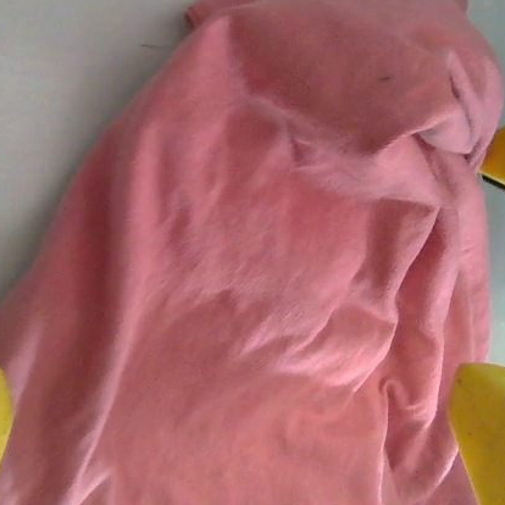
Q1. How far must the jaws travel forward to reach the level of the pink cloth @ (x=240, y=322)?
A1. 3.3 inches.

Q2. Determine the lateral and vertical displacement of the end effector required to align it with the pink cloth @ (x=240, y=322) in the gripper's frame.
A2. Right: 0.2 inches and down: 2.0 inches.

